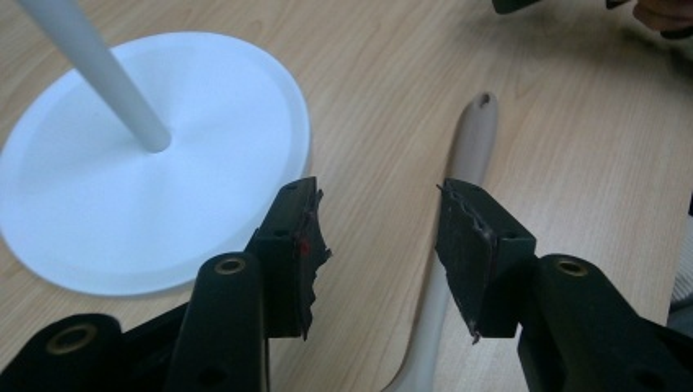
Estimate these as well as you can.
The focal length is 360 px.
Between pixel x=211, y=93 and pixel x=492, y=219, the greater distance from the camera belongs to pixel x=211, y=93.
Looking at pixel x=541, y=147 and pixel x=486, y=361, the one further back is pixel x=541, y=147.
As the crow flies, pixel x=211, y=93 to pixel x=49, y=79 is fourteen centimetres.
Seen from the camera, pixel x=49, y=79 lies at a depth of twenty-eight centimetres.
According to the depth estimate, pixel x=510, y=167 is twenty-four centimetres from the camera.
